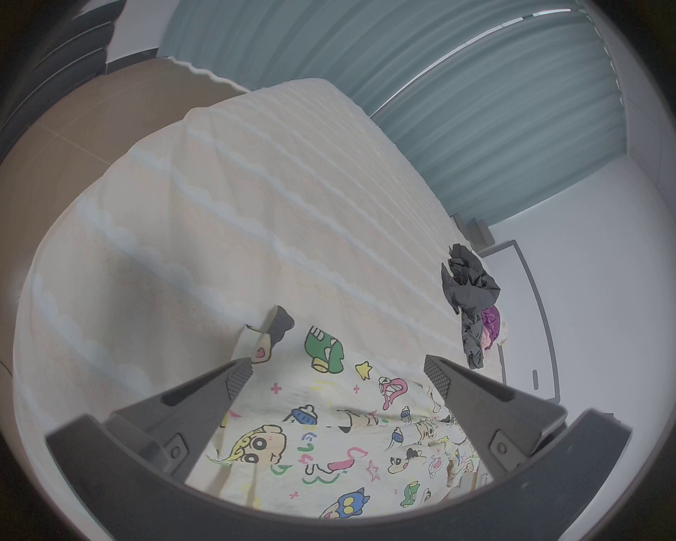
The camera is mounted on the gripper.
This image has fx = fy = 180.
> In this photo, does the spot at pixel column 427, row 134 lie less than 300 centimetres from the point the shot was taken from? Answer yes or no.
yes
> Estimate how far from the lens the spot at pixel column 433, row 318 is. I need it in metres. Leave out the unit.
0.362
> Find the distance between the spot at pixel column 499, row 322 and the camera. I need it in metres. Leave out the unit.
0.631
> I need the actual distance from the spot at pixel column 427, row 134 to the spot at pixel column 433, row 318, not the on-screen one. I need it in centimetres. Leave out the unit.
132.8
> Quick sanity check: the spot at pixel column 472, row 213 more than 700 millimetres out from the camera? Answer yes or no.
yes
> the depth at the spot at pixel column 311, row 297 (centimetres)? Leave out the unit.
18.3
